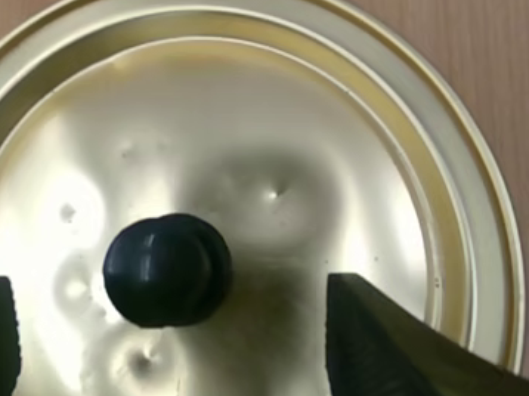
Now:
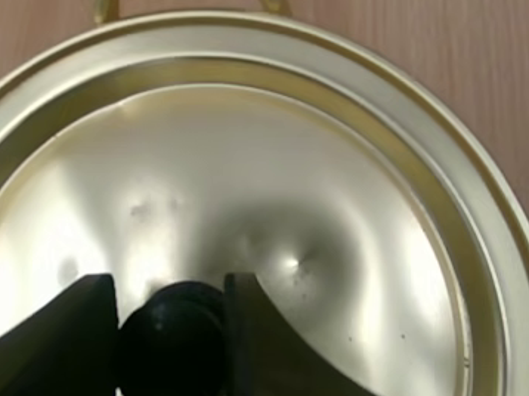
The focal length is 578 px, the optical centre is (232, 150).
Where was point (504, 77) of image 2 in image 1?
[500, 7]
